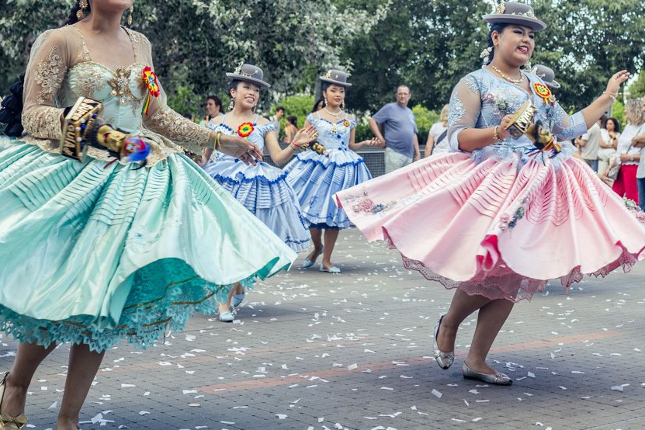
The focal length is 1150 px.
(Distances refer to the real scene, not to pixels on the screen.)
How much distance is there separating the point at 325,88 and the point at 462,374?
628cm

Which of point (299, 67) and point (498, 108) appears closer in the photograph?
point (498, 108)

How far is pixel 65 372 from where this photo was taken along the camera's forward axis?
704 centimetres

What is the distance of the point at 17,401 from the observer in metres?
5.11

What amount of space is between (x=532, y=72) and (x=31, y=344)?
3874mm

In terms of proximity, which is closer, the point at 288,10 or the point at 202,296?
the point at 202,296

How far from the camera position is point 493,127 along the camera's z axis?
6.67 m

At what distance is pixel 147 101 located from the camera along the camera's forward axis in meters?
5.37

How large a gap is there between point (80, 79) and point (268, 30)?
612 inches

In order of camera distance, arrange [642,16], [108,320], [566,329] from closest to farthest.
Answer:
1. [108,320]
2. [566,329]
3. [642,16]

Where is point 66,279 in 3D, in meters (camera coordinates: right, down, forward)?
(-1.02, 0.25, 4.68)

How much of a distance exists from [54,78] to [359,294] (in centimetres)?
621

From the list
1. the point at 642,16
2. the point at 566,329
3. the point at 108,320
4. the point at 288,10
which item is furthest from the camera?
the point at 642,16

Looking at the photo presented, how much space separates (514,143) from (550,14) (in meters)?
44.2

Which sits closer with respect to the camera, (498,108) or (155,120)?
(155,120)

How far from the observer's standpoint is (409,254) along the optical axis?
6491 millimetres

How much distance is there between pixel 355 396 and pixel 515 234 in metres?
1.26

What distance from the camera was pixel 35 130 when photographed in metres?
5.09

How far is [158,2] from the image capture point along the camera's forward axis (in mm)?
19646

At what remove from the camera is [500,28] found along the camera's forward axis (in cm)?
698

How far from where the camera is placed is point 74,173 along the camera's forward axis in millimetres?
5006

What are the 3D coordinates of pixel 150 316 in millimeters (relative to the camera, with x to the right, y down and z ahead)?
(-706, 416, 4852)

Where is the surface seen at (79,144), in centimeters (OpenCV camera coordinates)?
(-102, -30, 494)
